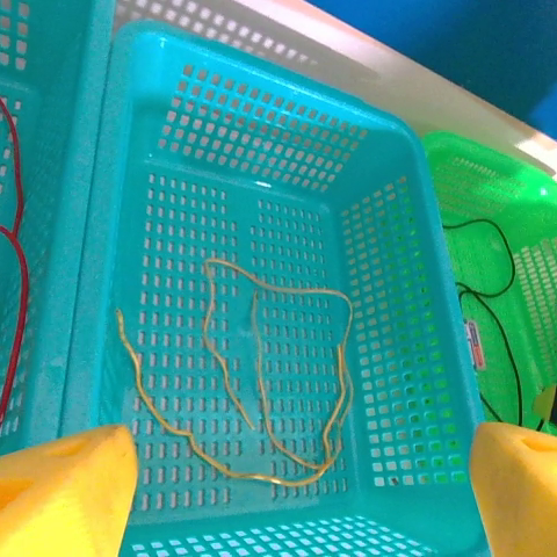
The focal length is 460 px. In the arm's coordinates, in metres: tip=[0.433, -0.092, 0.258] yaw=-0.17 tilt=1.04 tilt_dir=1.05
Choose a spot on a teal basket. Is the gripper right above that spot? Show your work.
Teal basket: at (233, 159)
Where the gripper would land: (103, 497)
Error right in the image ≈ 0.053 m
Error up in the image ≈ 0.267 m
Image right, in the arm's axes = (cos(yaw), sin(yaw)) = (cos(-0.17), sin(-0.17)) = (0.986, -0.169)
Image up, in the arm's axes = (-sin(yaw), cos(yaw)) = (0.169, 0.986)
Move = error right × image right + error up × image up = 0.053 × (0.986, -0.169) + 0.267 × (0.169, 0.986) = (0.097, 0.254) m
Target = tip + move = (0.433, -0.092) + (0.097, 0.254) = (0.530, 0.162) m
Distance to move = √(0.097² + 0.254²) = 0.272 m
Lined up (within 0.02 m)? 0.272 ≥ 0.02, so no
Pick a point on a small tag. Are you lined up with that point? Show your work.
Small tag: at (482, 356)
Where the gripper would land: (103, 497)
Error right in the image ≈ 0.359 m
Error up in the image ≈ 0.145 m
Image right, in the arm's axes = (cos(yaw), sin(yaw)) = (cos(-0.17), sin(-0.17)) = (0.986, -0.169)
Image up, in the arm's axes = (-sin(yaw), cos(yaw)) = (0.169, 0.986)
Move = error right × image right + error up × image up = 0.359 × (0.986, -0.169) + 0.145 × (0.169, 0.986) = (0.378, 0.082) m
Target = tip + move = (0.433, -0.092) + (0.378, 0.082) = (0.811, -0.010) m
Distance to move = √(0.378² + 0.082²) = 0.387 m
Lined up (within 0.02 m)? 0.387 ≥ 0.02, so no
